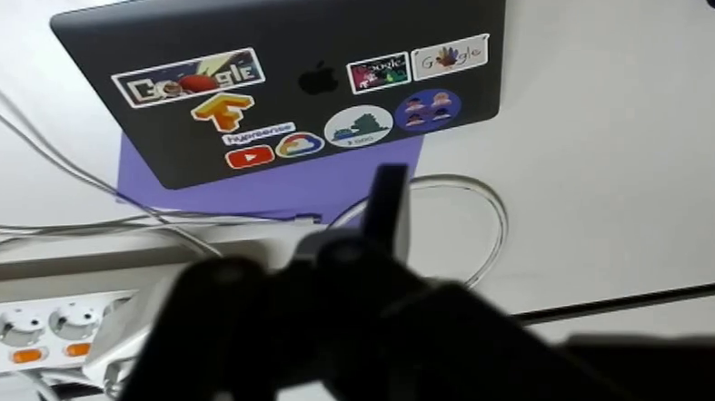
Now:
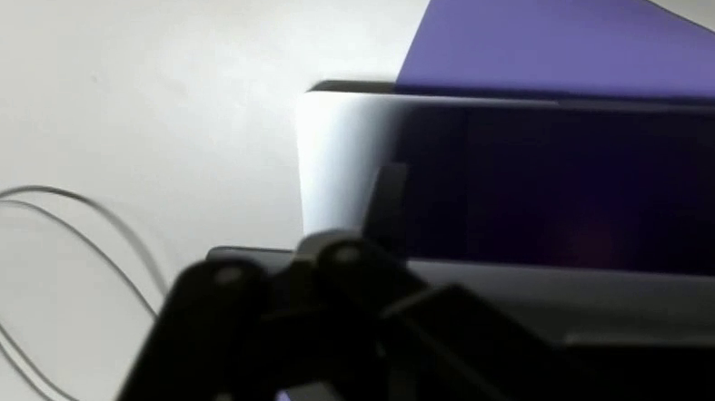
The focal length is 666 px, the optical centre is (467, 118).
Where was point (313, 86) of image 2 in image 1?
out of view
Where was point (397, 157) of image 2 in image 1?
out of view
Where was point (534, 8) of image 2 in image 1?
out of view
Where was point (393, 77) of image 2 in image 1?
out of view
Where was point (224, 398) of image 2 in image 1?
on the gripper
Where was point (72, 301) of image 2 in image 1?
out of view
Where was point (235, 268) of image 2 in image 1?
on the gripper
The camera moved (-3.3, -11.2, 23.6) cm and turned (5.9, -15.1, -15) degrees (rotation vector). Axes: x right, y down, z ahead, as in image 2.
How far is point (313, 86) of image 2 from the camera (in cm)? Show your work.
Match in image 1: out of view, so can't triangulate
Depth ≈ 33.0 cm
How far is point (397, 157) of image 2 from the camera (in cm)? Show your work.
Match in image 1: out of view, so can't triangulate
Depth ≈ 33.0 cm
